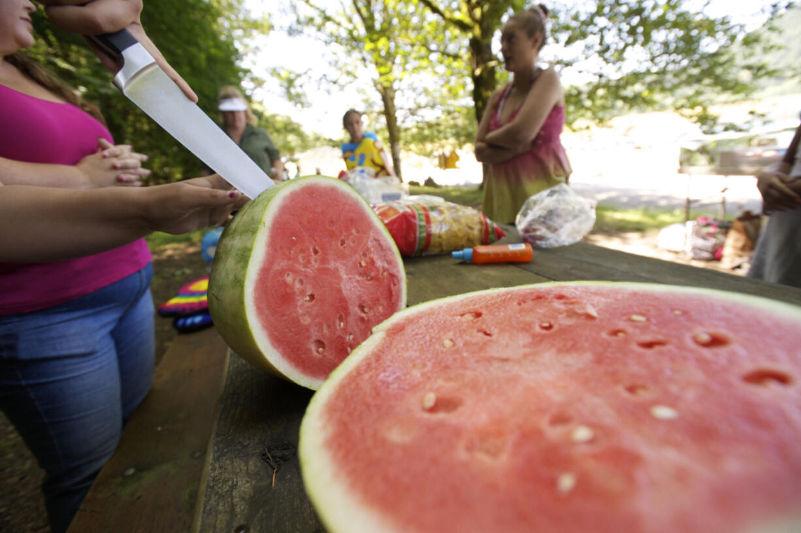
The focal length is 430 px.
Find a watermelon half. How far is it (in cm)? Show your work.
Pixel: (304, 277)
Edges: (251, 362), (357, 193)
Size in the image = sqrt((357 - 251)**2 + (362 - 193)**2) = 199 px
Real size ~ 23.2 cm
Depth = focal length * real size / size in the image = 430 * 23.2 / 199 = 50.1 cm
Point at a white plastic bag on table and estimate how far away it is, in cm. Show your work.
Pixel: (555, 217)
Edges: (517, 226), (594, 209)
Size in the image = sqrt((594 - 517)**2 + (226 - 209)**2) = 79 px
Real size ~ 18.1 cm
Depth = focal length * real size / size in the image = 430 * 18.1 / 79 = 98.5 cm
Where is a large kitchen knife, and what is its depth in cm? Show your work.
Pixel: (179, 113)
Edges: (87, 36), (261, 191)
Size in the image = sqrt((261 - 87)**2 + (191 - 36)**2) = 233 px
Real size ~ 29.1 cm
Depth = focal length * real size / size in the image = 430 * 29.1 / 233 = 53.7 cm
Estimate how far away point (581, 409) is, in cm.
31.0
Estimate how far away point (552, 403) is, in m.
0.315
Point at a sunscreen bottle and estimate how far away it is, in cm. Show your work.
Pixel: (496, 253)
Edges: (451, 255), (534, 252)
Size in the image = sqrt((534 - 451)**2 + (255 - 252)**2) = 83 px
Real size ~ 16.4 cm
Depth = focal length * real size / size in the image = 430 * 16.4 / 83 = 85.0 cm
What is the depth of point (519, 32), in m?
1.113
